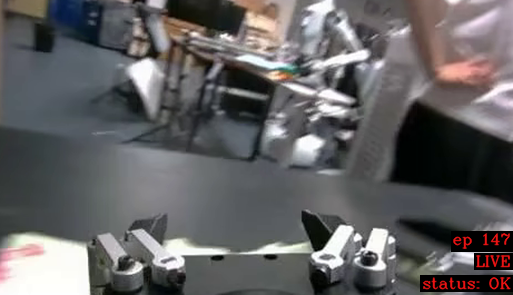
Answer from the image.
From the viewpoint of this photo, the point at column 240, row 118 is 4.1 metres away.
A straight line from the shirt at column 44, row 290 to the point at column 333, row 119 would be 1.6 metres long.
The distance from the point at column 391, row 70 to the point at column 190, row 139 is 1.3 metres.
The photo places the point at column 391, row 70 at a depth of 1.5 metres.
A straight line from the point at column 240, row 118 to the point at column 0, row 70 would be 2.5 metres long.
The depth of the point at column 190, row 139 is 2.4 metres.
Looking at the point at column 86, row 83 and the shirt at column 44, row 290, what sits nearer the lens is the shirt at column 44, row 290.
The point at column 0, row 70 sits 3.2 metres from the camera.
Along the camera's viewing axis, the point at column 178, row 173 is 0.5 metres out.
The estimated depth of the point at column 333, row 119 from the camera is 1.8 metres.
